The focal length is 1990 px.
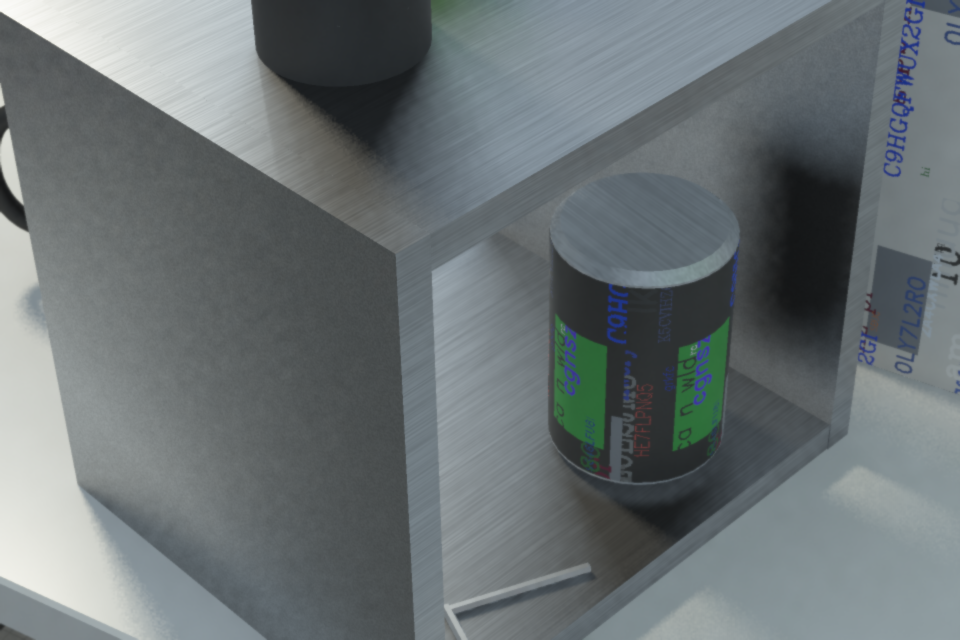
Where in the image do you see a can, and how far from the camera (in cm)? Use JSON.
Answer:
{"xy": [640, 326], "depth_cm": 75.9}

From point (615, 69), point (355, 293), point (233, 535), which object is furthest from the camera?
point (233, 535)

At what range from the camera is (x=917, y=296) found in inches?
33.85

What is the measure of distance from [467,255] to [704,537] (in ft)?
0.672

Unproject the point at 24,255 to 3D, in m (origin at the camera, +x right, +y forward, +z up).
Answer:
(-0.222, 0.970, 0.031)

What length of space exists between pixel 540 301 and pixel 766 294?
12.1cm

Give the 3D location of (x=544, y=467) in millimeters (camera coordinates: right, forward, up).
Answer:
(27, 825, -61)

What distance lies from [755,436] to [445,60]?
10.09 inches

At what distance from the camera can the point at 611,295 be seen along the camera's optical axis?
29.66 inches

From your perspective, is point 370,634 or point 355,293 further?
point 370,634

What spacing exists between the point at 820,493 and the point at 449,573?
165mm

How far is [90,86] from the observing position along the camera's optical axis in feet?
2.193

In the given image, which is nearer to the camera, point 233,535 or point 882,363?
point 233,535

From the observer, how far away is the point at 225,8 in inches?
27.24

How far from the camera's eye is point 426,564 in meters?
0.664

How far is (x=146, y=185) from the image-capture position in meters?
0.672

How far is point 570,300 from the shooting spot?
0.770 m

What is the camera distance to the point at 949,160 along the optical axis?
2.668 feet
